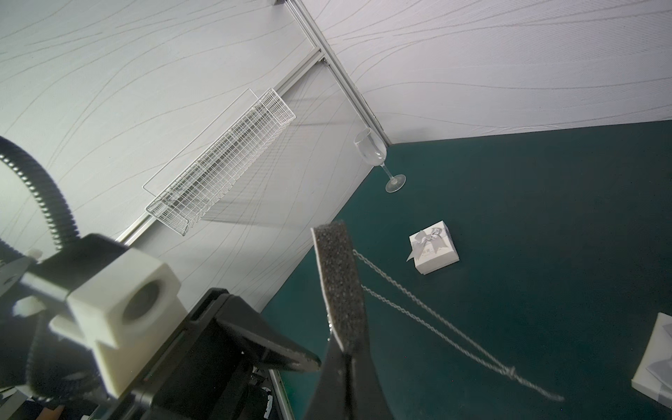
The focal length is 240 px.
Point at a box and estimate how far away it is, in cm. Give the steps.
Location: (435, 252)
Edges: (408, 258), (451, 240)
Span in pixels = sqrt((451 - 408)^2 + (258 - 240)^2) = 47 px
True span ≈ 8.4 cm
Depth = focal length * true span / span in pixels = 240 * 8.4 / 47 = 42.9 cm
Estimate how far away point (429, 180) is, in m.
0.629
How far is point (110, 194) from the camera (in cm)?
53.7
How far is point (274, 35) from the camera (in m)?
0.685
